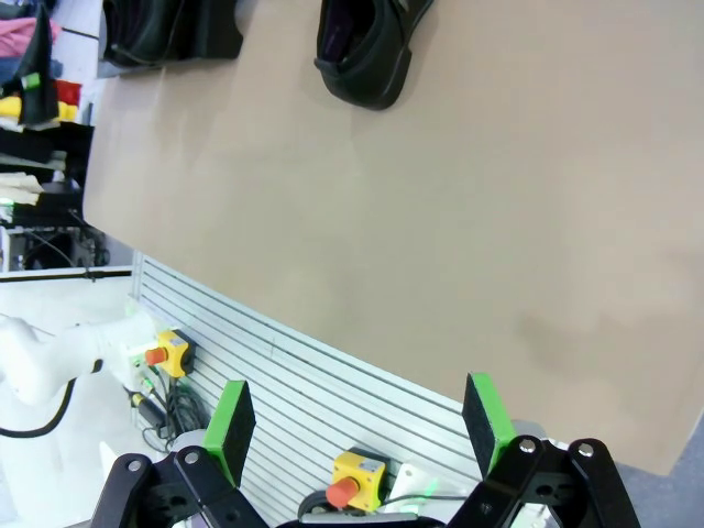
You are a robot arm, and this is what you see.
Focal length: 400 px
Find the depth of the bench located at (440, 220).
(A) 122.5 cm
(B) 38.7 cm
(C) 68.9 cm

B

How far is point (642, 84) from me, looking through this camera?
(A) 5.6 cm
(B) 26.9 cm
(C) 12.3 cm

B

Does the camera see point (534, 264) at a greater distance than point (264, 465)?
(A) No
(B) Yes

A

